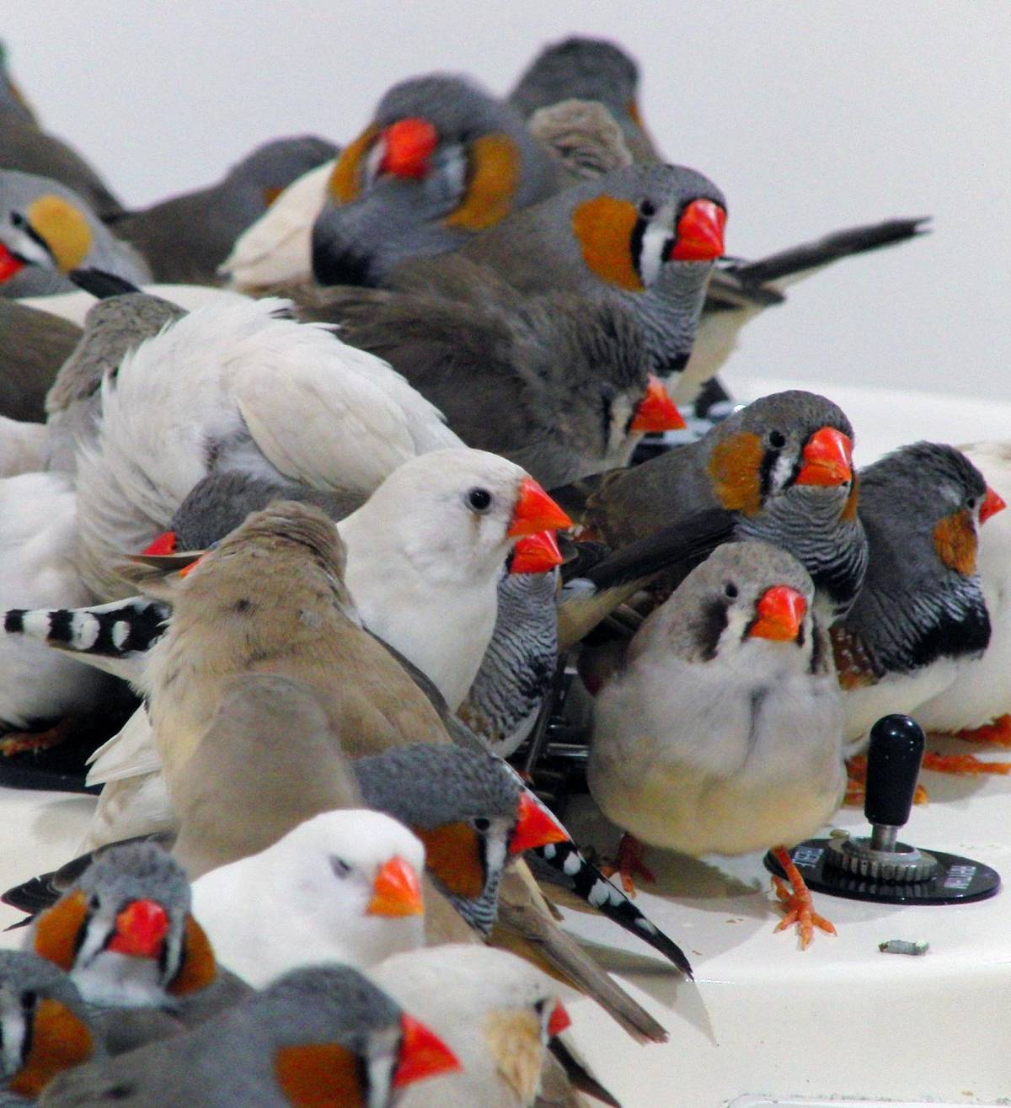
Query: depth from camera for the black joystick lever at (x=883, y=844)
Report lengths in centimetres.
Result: The camera is 37.1 cm from the black joystick lever at (x=883, y=844).
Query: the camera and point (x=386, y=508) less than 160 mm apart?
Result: no
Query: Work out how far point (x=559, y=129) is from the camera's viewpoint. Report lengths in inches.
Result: About 21.6 in.
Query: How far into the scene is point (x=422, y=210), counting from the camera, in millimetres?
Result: It's roughly 487 mm from the lens.
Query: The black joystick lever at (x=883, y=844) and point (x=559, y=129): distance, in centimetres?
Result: Estimated: 22.6 cm.
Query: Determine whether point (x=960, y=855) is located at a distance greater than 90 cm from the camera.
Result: no
